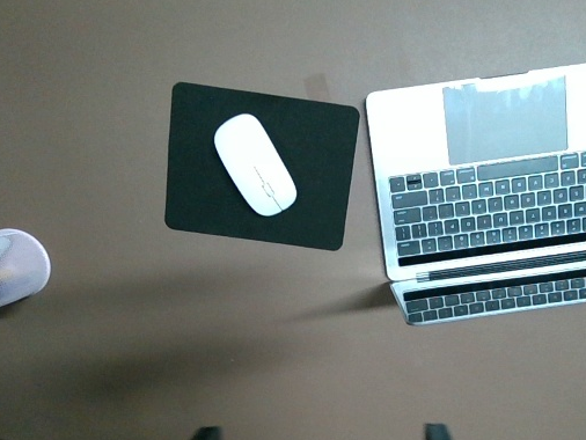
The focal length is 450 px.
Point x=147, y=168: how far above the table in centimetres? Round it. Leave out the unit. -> 0
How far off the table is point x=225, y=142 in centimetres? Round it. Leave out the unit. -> 2
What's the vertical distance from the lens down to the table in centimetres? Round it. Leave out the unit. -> 52
